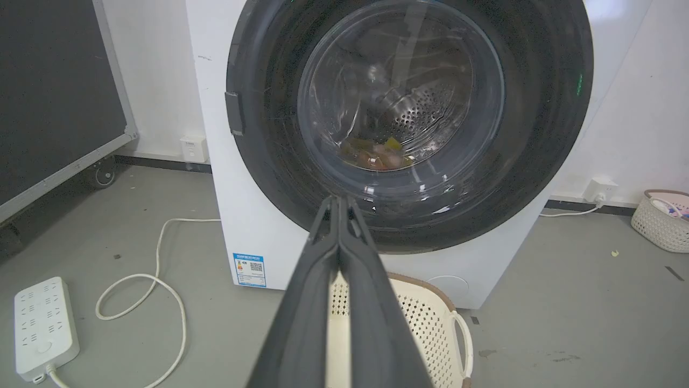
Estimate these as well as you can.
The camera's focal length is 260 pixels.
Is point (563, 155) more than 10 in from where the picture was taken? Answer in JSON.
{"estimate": true}
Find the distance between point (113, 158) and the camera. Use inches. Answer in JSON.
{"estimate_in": 40.4}
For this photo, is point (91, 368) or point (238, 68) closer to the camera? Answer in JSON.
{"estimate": "point (238, 68)"}
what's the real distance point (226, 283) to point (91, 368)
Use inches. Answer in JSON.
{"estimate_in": 11.7}
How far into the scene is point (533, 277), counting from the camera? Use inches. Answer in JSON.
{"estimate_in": 30.9}
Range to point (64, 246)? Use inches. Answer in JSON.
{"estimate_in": 29.3}
